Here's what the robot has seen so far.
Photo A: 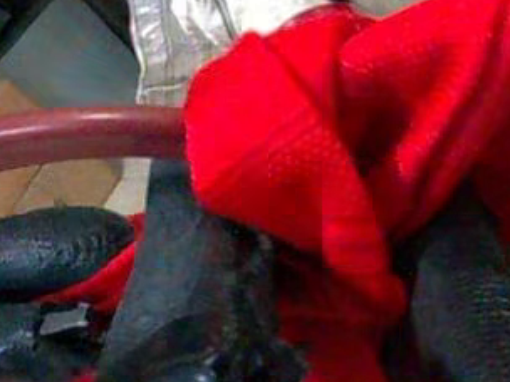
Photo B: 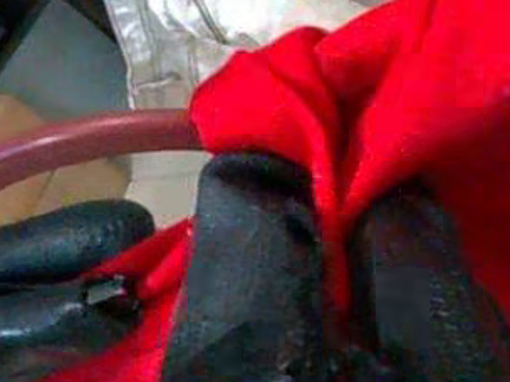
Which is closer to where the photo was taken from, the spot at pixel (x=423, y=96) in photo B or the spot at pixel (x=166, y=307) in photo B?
The spot at pixel (x=423, y=96) in photo B.
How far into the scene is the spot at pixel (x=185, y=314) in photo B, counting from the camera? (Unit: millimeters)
~64 mm.
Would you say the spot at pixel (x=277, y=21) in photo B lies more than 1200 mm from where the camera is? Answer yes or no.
No.
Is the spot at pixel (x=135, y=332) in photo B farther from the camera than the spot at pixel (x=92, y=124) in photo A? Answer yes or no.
Yes.
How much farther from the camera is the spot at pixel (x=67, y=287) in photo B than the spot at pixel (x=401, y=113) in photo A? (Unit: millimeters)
61 mm.
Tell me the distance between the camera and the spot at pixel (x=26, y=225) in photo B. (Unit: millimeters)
~130 mm.
